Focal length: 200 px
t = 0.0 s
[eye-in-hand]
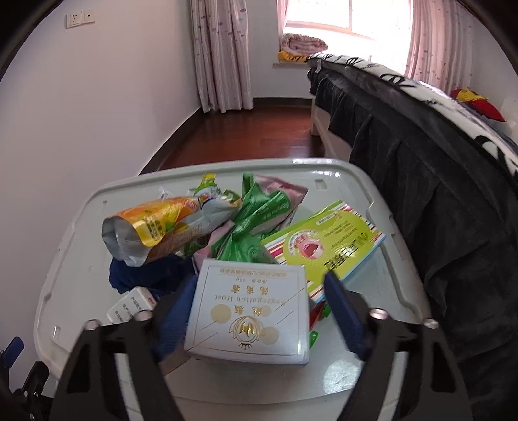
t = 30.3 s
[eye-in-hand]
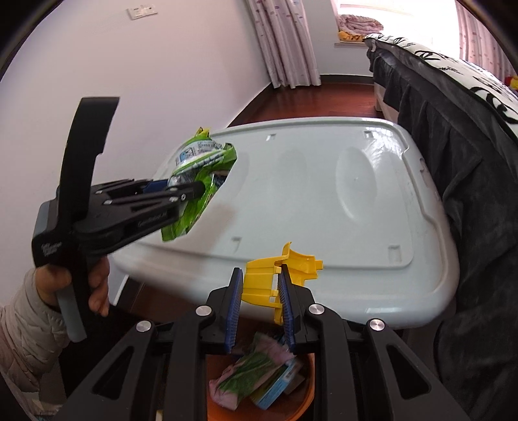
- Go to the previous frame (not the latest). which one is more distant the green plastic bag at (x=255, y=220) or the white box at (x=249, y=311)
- the green plastic bag
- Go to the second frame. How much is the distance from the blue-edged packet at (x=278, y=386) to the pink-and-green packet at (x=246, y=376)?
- 3.0 inches
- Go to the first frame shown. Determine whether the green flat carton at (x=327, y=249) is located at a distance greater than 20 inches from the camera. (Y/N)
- N
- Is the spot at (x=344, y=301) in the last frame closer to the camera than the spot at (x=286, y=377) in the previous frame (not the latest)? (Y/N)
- N
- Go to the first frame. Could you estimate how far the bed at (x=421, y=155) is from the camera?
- 8.1 inches
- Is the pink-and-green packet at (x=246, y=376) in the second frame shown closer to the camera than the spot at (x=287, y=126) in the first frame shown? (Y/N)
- Y
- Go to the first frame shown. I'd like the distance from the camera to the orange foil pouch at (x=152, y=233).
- 4.4 inches
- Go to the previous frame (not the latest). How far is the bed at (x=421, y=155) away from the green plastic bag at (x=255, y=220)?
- 10.2 inches
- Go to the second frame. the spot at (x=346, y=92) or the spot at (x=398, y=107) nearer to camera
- the spot at (x=398, y=107)
